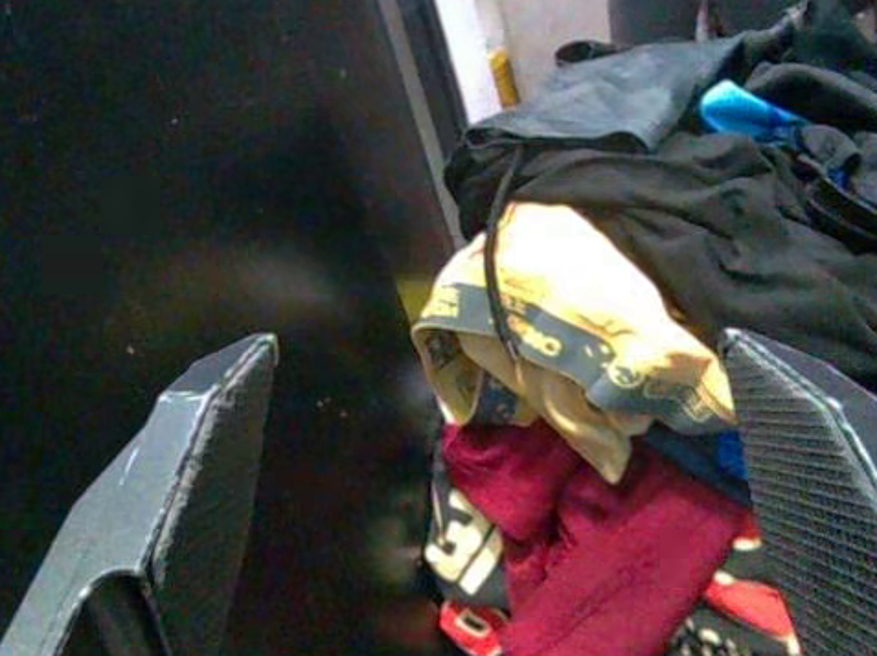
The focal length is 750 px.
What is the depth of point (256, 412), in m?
0.103
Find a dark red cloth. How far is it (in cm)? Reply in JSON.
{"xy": [609, 563], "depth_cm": 37.5}
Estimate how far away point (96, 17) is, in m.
0.277
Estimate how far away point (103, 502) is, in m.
0.075
